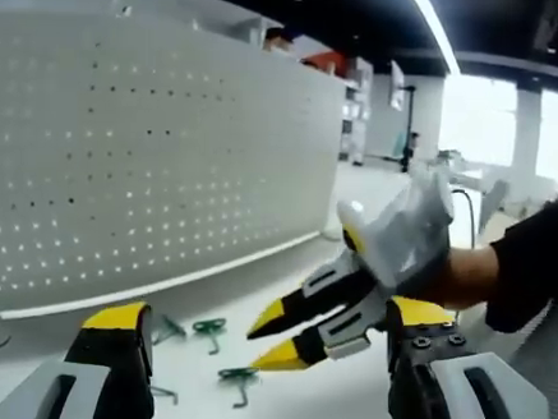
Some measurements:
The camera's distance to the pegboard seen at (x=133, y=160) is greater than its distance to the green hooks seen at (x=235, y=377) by forty-seven millimetres.
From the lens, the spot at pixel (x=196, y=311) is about three hundred forty-four millimetres away.
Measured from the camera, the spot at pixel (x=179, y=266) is three hundred ninety-one millimetres away.
